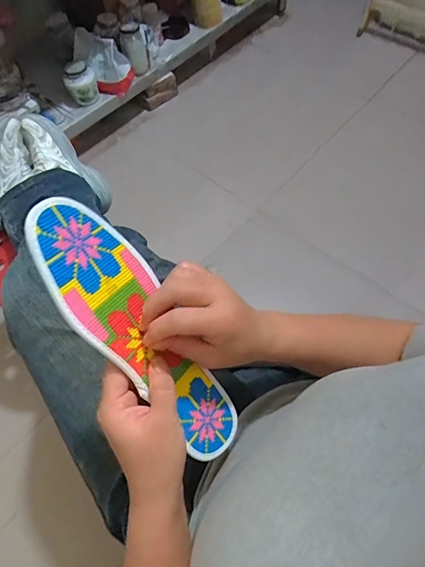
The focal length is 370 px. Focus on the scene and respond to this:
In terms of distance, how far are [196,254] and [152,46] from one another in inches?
34.79

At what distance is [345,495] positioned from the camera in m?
0.234

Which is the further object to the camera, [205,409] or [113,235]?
[205,409]

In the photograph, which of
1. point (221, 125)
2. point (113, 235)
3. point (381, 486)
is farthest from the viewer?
point (221, 125)

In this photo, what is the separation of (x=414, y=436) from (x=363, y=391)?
4.3 cm

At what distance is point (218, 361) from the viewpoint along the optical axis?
1.027ft

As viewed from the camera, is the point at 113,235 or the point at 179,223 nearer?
the point at 113,235

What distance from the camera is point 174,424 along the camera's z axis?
0.942ft

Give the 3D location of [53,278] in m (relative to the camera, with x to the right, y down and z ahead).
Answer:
(-0.109, -0.004, 0.256)

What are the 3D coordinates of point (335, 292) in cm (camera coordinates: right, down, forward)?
(50.4, 3.8, 153.7)

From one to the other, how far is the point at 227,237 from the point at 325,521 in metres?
1.565

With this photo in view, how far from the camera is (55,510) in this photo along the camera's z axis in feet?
3.285

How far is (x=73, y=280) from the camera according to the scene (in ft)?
0.878

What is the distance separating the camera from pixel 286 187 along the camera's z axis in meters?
1.470

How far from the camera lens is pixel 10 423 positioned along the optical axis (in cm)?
107.1

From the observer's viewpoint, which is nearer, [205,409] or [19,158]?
[205,409]

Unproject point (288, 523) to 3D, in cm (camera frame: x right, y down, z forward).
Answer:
(4.7, 14.9, 23.1)

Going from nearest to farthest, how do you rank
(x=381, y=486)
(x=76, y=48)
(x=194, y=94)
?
1. (x=381, y=486)
2. (x=76, y=48)
3. (x=194, y=94)

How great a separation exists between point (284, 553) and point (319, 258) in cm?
124.2

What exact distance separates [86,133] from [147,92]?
301 mm

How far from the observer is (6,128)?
0.754 meters

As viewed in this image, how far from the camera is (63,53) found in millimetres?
1390

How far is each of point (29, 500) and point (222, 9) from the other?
1.781 metres
